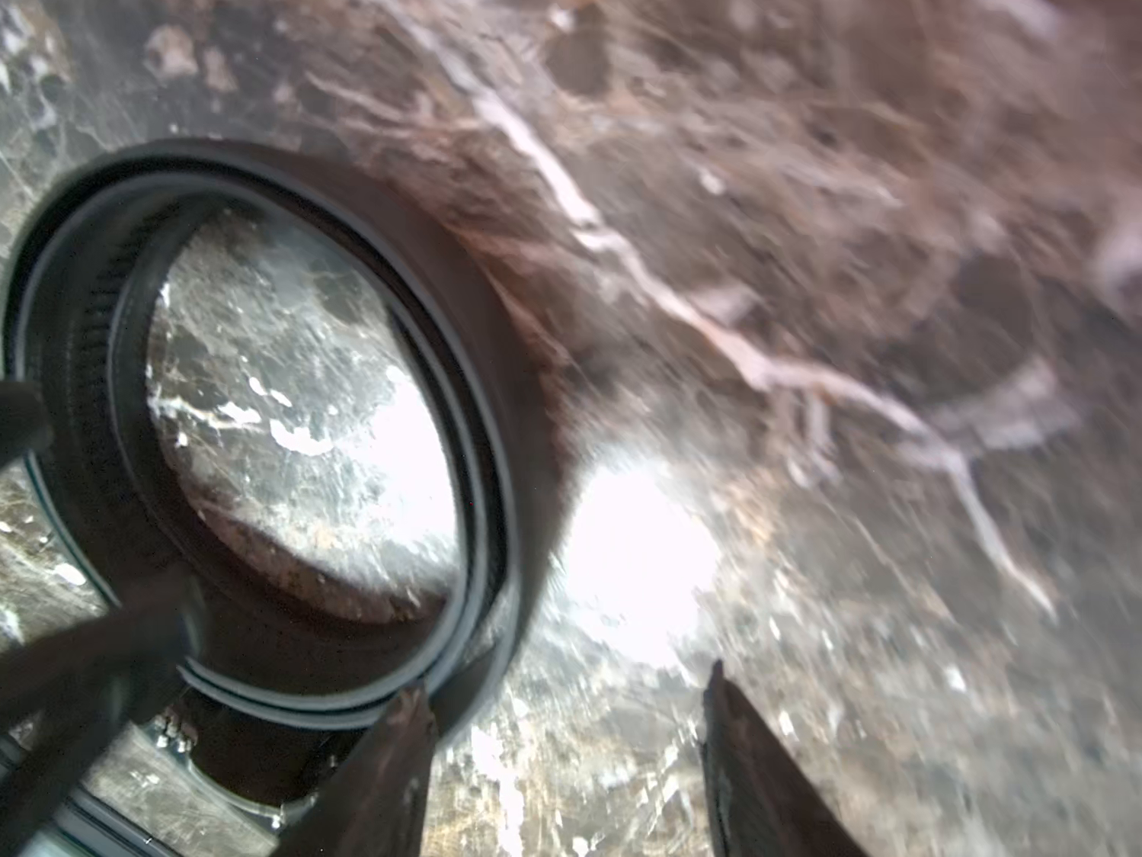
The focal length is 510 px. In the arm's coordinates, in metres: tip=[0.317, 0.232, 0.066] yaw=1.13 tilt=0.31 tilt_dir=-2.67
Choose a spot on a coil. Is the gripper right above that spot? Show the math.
Coil: at (266, 433)
Spot straight below the gripper: (613, 547)
Error right in the image ~ -0.114 m
Error up in the image ~ 0.023 m
Image right, in the arm's axes = (cos(yaw), sin(yaw)) = (cos(1.13), sin(1.13)) = (0.427, 0.904)
Image up, in the arm's axes = (-sin(yaw), cos(yaw)) = (-0.904, 0.427)
Move = error right * image right + error up * image up = -0.114 * (0.427, 0.904) + 0.023 * (-0.904, 0.427) = (-0.069, -0.093) m
New position = tip + move = (0.317, 0.232) + (-0.069, -0.093) = (0.248, 0.139) m
Distance to move = sqrt((-0.069)**2 + (-0.093)**2) = 0.116 m
Lined up (within 0.02 m)? 0.116 >= 0.02, so no
